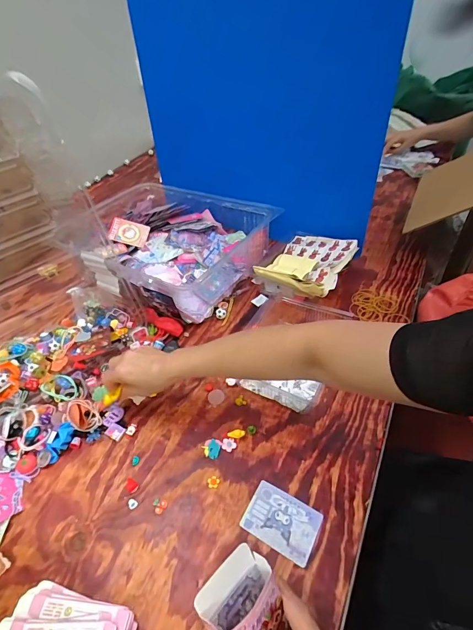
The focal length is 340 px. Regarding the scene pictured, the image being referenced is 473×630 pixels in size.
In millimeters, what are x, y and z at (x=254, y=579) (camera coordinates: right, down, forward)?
(17, 258, 327)

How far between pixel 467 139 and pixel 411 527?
4.415ft

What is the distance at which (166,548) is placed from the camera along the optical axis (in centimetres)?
41.5

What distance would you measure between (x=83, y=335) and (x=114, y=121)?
1.240m

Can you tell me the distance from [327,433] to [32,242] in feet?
2.116

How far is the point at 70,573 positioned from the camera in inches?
16.00

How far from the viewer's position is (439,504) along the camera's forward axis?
1.576 feet

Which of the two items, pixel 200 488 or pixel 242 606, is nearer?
pixel 242 606

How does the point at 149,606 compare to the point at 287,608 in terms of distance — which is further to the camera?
the point at 149,606

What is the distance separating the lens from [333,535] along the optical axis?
0.412 m

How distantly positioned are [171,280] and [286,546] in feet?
1.694

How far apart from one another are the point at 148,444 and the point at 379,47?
0.646m

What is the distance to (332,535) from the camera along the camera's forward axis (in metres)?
0.412

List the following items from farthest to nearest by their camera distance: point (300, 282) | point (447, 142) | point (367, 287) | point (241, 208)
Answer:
point (447, 142)
point (241, 208)
point (367, 287)
point (300, 282)

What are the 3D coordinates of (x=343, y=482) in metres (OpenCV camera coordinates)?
(0.145, 0.226, 0.454)

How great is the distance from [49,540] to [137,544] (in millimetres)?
117

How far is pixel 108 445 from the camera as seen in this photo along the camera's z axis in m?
0.525

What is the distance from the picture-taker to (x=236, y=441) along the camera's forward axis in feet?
1.644

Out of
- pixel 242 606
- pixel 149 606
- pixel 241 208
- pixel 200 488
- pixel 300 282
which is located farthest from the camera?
pixel 241 208

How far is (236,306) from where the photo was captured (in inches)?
28.51

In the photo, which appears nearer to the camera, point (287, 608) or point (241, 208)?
point (287, 608)

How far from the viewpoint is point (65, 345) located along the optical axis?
0.633 meters

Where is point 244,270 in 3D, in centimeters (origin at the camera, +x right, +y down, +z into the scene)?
(1.8, -10.1, 76.4)
